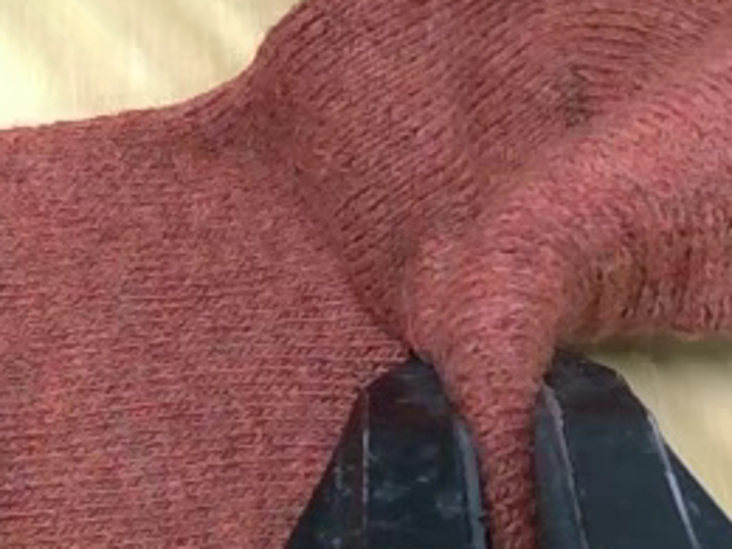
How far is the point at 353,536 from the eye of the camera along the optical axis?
7.0cm

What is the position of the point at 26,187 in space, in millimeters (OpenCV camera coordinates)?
(-33, -9, 108)

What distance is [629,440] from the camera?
7.6 centimetres

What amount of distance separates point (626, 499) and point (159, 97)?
0.260 feet

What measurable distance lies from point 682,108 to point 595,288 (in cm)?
2.1

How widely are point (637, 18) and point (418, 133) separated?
1.02 inches

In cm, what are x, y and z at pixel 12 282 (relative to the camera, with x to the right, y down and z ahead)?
(-3.3, 0.1, 10.3)

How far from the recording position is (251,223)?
0.112 metres

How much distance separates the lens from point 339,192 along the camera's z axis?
112 millimetres

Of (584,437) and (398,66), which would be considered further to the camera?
(398,66)

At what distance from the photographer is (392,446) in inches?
3.03

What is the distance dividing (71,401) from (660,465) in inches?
2.05

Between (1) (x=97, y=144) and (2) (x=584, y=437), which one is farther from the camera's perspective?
(1) (x=97, y=144)

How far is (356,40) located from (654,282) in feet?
0.124

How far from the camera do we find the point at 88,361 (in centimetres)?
10.0

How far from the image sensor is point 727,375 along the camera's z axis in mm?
119

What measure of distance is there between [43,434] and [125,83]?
48 millimetres

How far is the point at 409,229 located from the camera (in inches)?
4.24

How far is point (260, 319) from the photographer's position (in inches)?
4.18

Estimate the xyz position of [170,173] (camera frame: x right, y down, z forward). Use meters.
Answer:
(-0.020, -0.010, 0.113)
